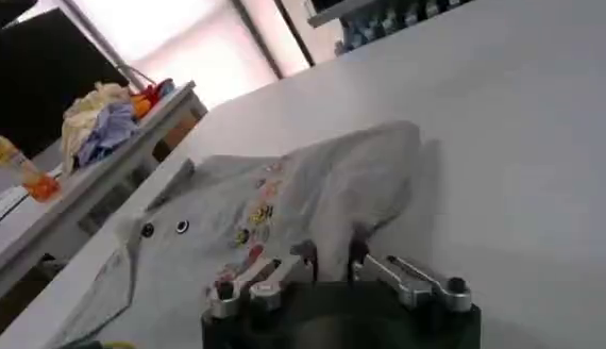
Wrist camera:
relative depth the surface at 33,33 wrt the surface at 466,7	75.1 cm
relative depth the surface at 316,183 wrt the surface at 385,253	6.8 cm
relative depth the surface at 37,131 wrt the surface at 350,59	60.9 cm
the surface at 66,135 z-depth	106.9 cm
